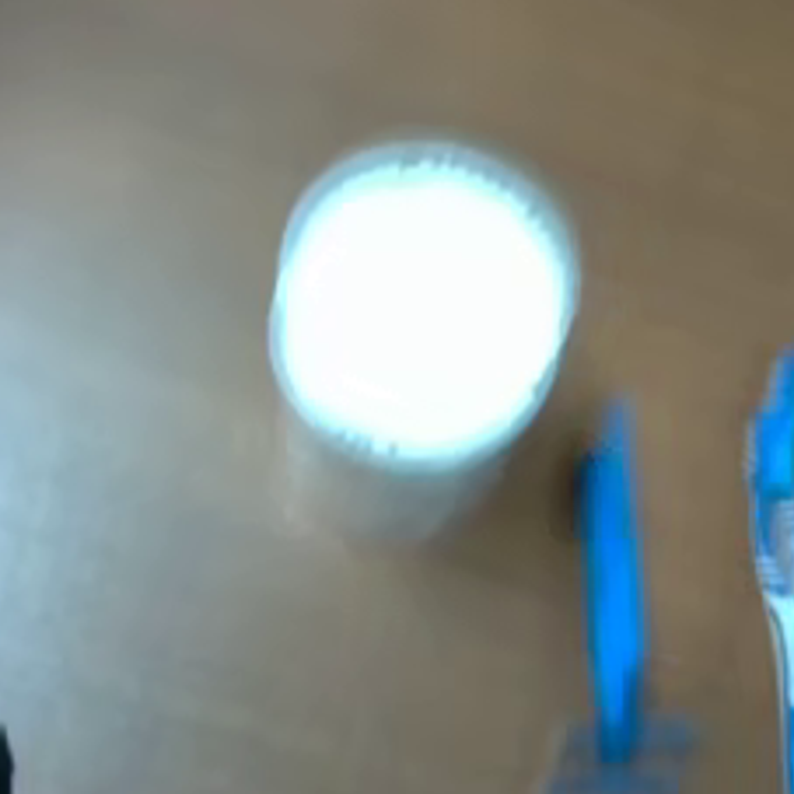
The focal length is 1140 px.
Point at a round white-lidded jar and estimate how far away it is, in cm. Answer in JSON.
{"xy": [431, 274], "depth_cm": 32.1}
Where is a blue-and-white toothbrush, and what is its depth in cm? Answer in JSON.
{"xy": [788, 543], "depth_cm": 39.4}
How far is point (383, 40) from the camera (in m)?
0.448
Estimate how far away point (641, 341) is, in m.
0.416
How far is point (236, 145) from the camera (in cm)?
41.5
